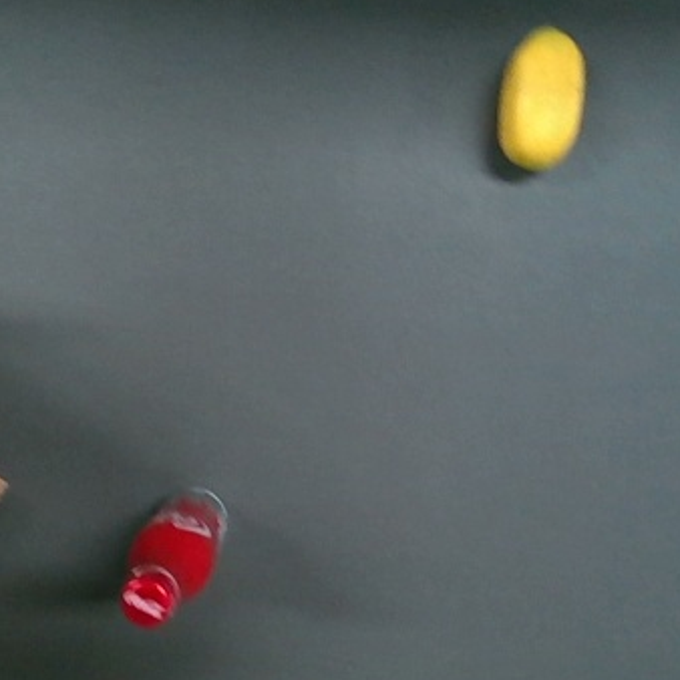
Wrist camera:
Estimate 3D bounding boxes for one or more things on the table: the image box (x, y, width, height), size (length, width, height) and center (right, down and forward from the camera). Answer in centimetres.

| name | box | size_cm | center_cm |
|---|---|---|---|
| red soda bottle | [121, 489, 106, 139] | [5.1, 4.0, 18.4] | [-10.2, 12.9, 48.0] |

